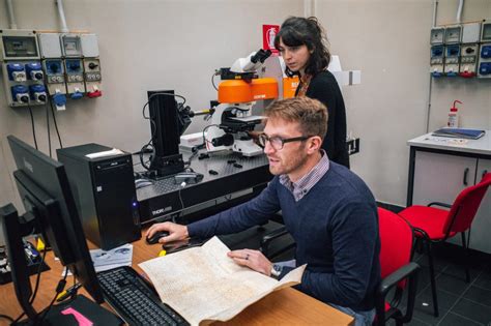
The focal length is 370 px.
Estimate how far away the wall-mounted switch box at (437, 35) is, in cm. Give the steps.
Edge pixels: (437, 27), (437, 44)
Actual size ≈ 13.7 cm
Apparent size = 44 - 27 = 17 px
Distance = focal length · actual size / apparent size = 370 · 13.7 / 17 = 298.2 cm
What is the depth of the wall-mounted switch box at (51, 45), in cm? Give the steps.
Edge pixels: (50, 32), (50, 58)
Actual size ≈ 15.0 cm
Apparent size = 58 - 32 = 26 px
Distance = focal length · actual size / apparent size = 370 · 15.0 / 26 = 213.5 cm
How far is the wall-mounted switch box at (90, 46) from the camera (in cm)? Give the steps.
Edge pixels: (89, 33), (89, 57)
Actual size ≈ 15.0 cm
Apparent size = 57 - 33 = 24 px
Distance = focal length · actual size / apparent size = 370 · 15.0 / 24 = 231.2 cm
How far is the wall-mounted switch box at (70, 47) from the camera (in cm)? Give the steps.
Edge pixels: (70, 34), (70, 57)
Actual size ≈ 14.1 cm
Apparent size = 57 - 34 = 23 px
Distance = focal length · actual size / apparent size = 370 · 14.1 / 23 = 226.8 cm
